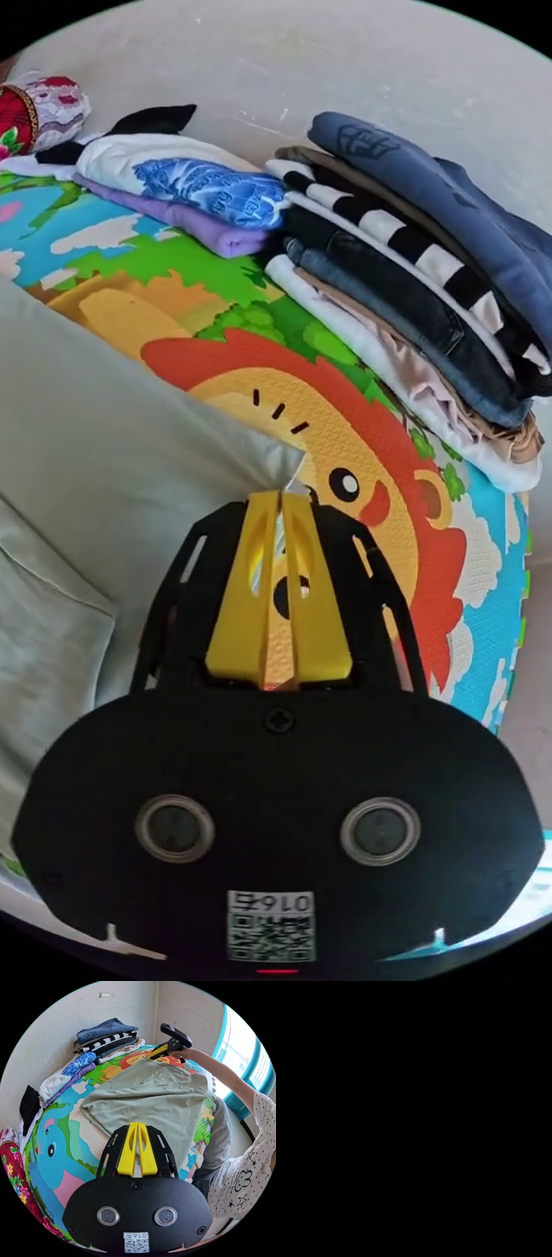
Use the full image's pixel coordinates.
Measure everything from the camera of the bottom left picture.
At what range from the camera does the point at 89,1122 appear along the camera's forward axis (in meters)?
0.29

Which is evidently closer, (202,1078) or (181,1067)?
(202,1078)

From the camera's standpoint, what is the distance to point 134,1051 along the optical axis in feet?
2.08

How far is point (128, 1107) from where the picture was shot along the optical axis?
11.56 inches

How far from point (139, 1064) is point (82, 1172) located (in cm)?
64.0

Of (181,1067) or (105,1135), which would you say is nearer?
(105,1135)

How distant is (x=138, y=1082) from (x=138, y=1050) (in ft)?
2.02

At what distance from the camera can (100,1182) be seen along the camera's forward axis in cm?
4.5

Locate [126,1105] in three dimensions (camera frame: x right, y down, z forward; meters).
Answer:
(-0.050, -0.060, 0.298)

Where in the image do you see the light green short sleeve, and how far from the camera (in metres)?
(149, 1096), 0.319 metres

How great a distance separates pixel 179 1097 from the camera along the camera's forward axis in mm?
305

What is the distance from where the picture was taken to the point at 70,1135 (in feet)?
0.87

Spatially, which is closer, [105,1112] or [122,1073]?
[105,1112]

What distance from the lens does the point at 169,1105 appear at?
301mm

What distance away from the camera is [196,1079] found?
0.36 meters

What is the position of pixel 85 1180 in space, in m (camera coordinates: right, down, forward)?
(-0.181, 0.199, 0.191)

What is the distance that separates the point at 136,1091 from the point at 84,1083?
370 millimetres

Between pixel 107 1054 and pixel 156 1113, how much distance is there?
67.2 centimetres

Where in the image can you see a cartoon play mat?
[57,1150]
